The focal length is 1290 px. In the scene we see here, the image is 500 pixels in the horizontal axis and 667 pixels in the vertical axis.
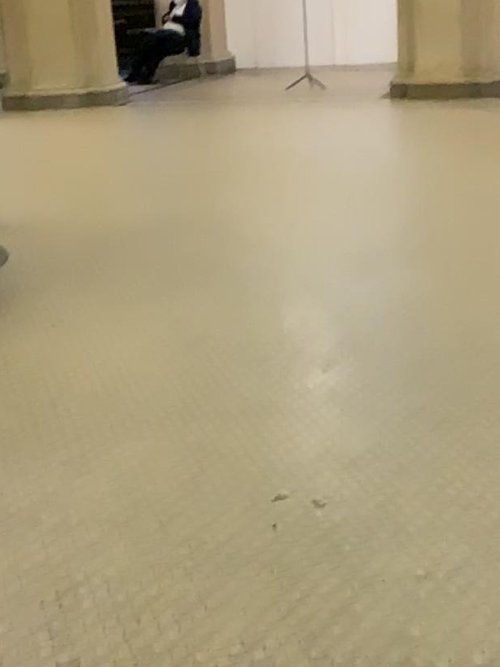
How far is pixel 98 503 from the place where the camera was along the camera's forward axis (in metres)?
3.65

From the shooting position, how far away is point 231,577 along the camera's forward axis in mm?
3149

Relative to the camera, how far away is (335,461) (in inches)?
151

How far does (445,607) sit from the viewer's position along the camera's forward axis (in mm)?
2927

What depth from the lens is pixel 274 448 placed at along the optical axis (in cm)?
397
